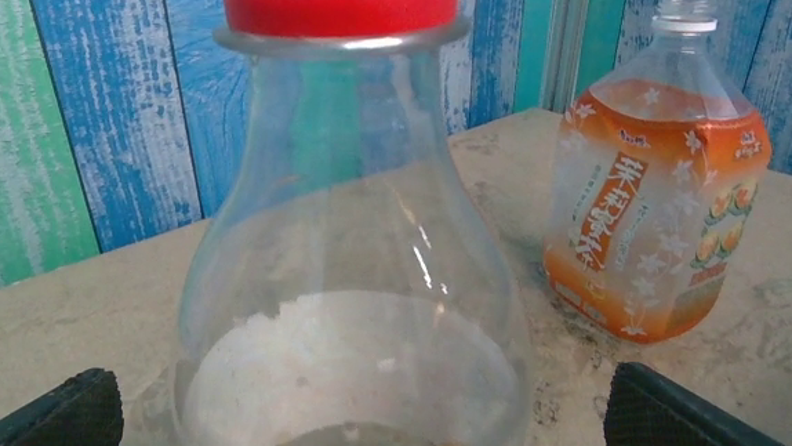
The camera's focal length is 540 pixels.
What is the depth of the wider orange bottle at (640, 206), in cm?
30.5
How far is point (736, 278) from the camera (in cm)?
39.9
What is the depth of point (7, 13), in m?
0.37
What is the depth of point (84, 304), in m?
0.39
